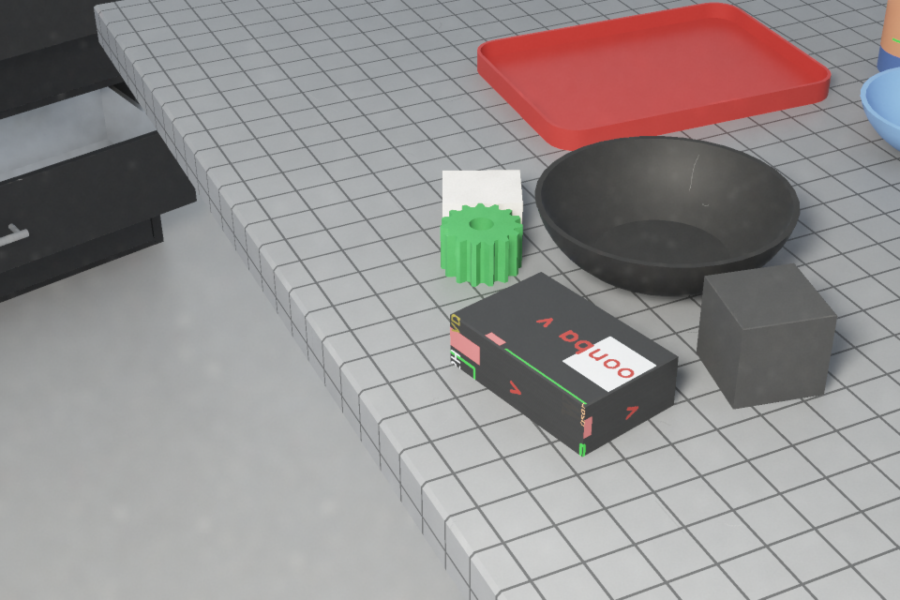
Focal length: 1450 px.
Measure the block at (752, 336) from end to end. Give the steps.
Physical size ~ 6.5 cm
Endpoints: (696, 345), (836, 325)
Apparent size = sqrt((836 - 696)**2 + (345 - 325)**2) = 141 px
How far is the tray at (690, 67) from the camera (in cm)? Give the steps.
Physical size ~ 19.2 cm
Endpoints: (504, 100), (798, 48)
Apparent size = sqrt((798 - 504)**2 + (100 - 48)**2) = 299 px
Depth = focal length * physical size / apparent size = 1450 * 19.2 / 299 = 93.1 cm
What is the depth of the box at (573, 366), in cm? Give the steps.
Physical size ~ 9.1 cm
Endpoints: (481, 300), (648, 419)
Apparent size = sqrt((648 - 481)**2 + (419 - 300)**2) = 205 px
Depth = focal length * physical size / apparent size = 1450 * 9.1 / 205 = 64.4 cm
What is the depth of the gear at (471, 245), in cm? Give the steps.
Physical size ~ 3.9 cm
Endpoints: (441, 245), (521, 245)
Apparent size = 521 - 441 = 80 px
Depth = focal length * physical size / apparent size = 1450 * 3.9 / 80 = 70.7 cm
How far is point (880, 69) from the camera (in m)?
0.903
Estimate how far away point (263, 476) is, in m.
1.925
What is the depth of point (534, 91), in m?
0.878
